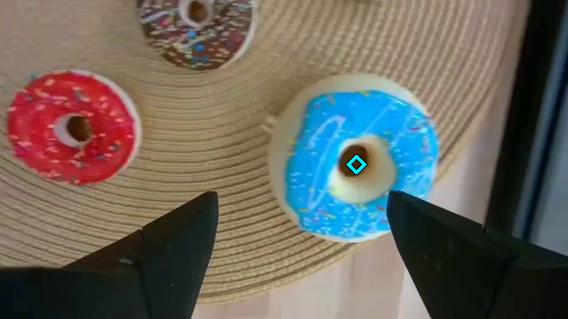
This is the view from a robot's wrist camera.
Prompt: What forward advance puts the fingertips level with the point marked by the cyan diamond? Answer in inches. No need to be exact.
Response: It's 2 inches.

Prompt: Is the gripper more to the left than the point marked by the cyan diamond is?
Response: Yes

